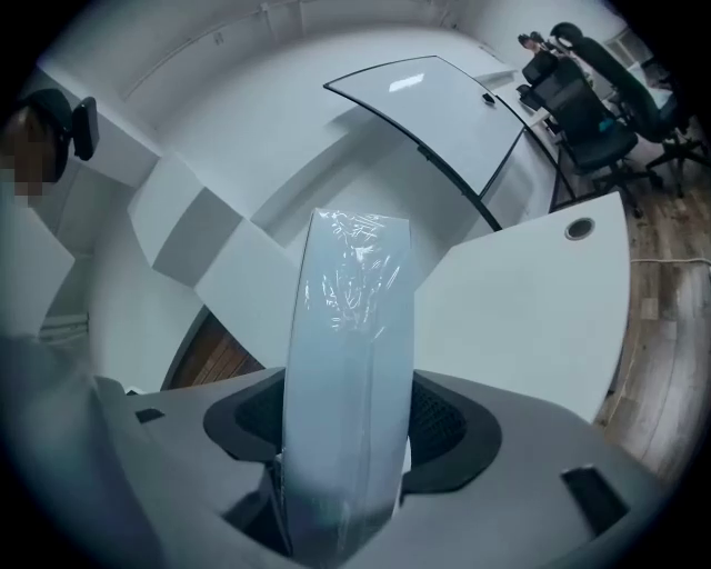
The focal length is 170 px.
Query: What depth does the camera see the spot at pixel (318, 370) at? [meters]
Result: roughly 0.078 metres
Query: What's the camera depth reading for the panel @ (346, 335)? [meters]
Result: roughly 0.083 metres
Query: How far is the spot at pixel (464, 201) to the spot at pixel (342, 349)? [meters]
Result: roughly 1.180 metres
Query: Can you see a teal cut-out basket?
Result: nope
